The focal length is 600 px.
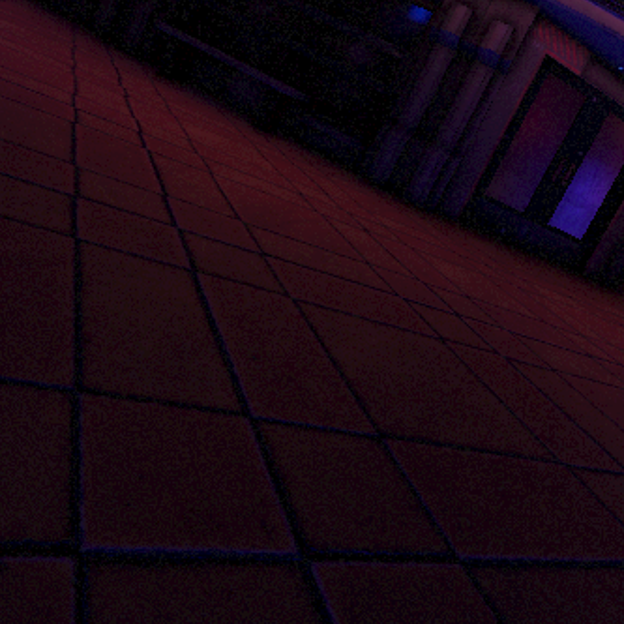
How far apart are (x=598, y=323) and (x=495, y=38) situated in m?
3.73

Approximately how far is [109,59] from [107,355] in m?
6.52

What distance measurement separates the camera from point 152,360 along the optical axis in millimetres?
1718

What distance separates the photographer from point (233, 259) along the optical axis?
271 cm

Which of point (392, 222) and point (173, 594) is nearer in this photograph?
point (173, 594)

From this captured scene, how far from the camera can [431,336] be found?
3022 mm

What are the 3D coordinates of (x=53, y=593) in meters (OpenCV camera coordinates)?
(-0.38, 0.41, 1.04)

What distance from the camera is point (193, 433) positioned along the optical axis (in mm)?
1525

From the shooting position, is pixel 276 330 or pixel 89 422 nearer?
pixel 89 422

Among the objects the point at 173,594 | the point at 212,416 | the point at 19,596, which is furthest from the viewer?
the point at 212,416

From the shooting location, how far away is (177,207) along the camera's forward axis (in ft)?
9.92

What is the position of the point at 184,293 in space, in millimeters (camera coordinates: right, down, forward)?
(-439, -85, 2180)

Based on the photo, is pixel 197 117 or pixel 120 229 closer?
pixel 120 229

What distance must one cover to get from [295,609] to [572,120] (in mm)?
8584

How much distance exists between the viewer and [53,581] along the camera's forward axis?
1.06 metres

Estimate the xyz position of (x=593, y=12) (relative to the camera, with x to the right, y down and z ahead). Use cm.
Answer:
(334, -354, 634)

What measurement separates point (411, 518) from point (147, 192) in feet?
6.87

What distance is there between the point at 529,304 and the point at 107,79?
4.40 meters

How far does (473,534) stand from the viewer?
1.67 m

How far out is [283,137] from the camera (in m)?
7.89

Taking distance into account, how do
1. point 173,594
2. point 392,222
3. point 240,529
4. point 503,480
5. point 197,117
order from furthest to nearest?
point 197,117 → point 392,222 → point 503,480 → point 240,529 → point 173,594

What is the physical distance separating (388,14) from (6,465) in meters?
8.23

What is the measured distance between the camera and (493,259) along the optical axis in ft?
21.3
